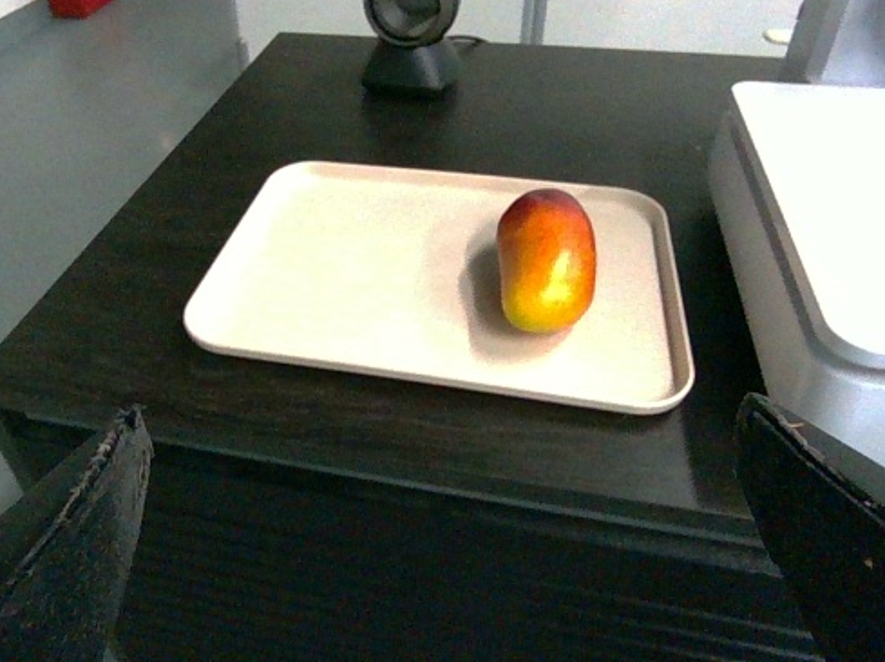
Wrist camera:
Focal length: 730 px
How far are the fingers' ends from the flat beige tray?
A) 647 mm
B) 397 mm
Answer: B)
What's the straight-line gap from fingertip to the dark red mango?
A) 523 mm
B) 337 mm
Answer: B)
